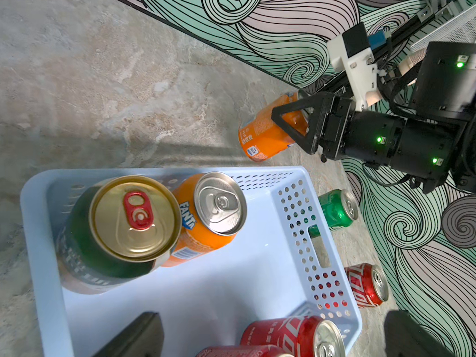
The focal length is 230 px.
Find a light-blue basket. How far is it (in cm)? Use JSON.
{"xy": [264, 278], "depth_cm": 35.9}
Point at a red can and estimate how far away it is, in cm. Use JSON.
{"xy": [308, 336], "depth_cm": 23.2}
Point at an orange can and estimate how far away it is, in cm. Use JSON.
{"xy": [208, 195], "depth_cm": 19.5}
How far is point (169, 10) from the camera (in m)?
0.422
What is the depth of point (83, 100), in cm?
26.3
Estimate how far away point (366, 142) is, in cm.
28.3
